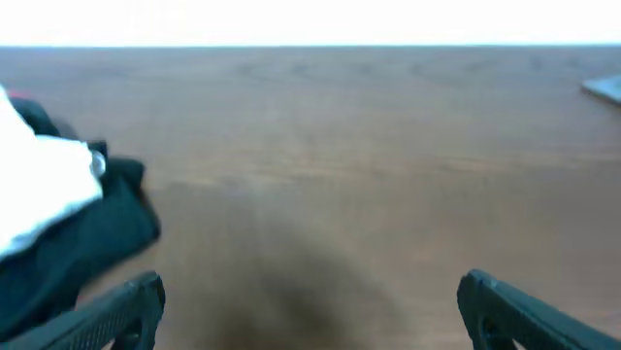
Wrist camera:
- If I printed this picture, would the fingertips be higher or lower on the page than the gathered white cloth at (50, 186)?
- lower
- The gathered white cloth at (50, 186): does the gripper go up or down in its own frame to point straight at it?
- down
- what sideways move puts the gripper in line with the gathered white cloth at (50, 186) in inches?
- left by 7.1 in
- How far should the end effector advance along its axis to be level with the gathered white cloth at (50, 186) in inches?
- 4.7 in
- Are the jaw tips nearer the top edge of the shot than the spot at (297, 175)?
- no
